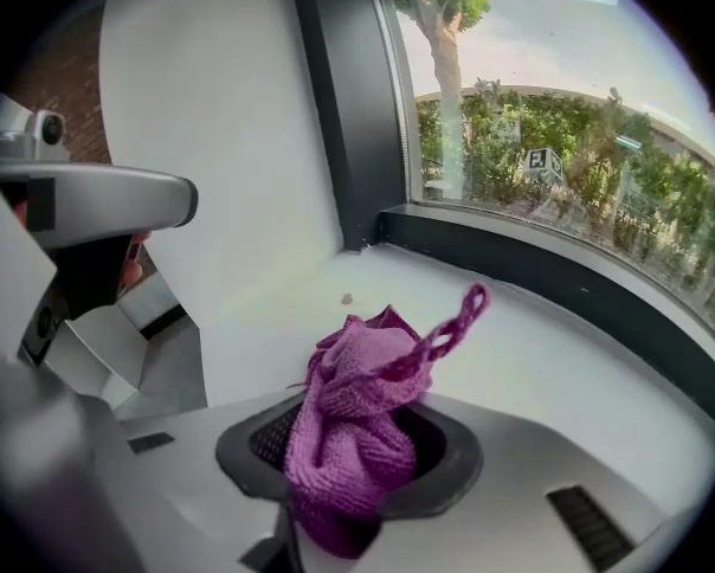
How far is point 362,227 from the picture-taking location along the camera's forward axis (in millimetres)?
251

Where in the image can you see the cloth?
(353, 449)

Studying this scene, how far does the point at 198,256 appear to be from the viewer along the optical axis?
160mm

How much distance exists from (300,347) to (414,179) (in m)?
0.31

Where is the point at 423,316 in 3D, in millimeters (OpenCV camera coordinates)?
(59, 27, 155)

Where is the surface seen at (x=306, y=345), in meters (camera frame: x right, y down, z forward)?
(-0.045, 0.051, 0.149)

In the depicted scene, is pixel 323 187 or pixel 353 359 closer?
pixel 353 359

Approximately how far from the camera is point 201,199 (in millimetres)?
144

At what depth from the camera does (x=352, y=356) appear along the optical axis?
3.41 inches

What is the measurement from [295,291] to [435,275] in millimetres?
171

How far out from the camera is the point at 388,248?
271mm

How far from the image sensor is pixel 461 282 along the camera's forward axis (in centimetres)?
18.3

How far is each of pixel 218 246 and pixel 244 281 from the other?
0.05 meters

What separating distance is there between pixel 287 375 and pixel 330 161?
0.843ft

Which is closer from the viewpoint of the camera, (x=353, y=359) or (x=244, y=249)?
(x=353, y=359)

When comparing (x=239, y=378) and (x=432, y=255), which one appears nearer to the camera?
(x=239, y=378)

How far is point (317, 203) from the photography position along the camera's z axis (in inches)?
9.31

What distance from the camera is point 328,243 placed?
0.895 feet
